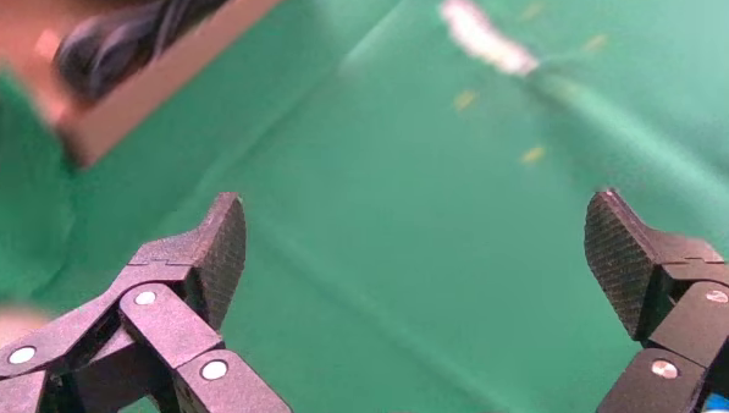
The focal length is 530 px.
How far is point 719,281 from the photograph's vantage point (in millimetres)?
110

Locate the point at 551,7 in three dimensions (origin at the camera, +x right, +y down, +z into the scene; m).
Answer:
(0.169, -0.179, 0.464)

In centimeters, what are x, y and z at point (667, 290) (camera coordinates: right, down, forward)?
(6.6, 1.8, 11.4)

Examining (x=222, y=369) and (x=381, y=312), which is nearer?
(x=222, y=369)

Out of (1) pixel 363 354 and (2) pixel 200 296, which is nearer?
(2) pixel 200 296

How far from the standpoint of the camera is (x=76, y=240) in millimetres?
336

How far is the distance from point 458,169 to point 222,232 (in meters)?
0.277

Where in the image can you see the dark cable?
(141,26)

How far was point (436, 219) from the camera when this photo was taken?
1.228ft

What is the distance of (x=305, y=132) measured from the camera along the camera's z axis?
0.386 m

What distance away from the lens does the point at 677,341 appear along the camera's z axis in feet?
0.295

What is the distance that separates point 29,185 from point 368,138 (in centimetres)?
21.9

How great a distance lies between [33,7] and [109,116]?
0.418 feet

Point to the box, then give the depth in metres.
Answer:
[170, 69], 0.365 metres

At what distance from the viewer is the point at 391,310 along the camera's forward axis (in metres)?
0.346

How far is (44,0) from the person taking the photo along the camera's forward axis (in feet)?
1.294

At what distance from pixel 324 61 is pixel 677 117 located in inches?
11.84

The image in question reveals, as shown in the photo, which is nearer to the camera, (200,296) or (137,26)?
(200,296)

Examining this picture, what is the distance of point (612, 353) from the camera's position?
0.354m
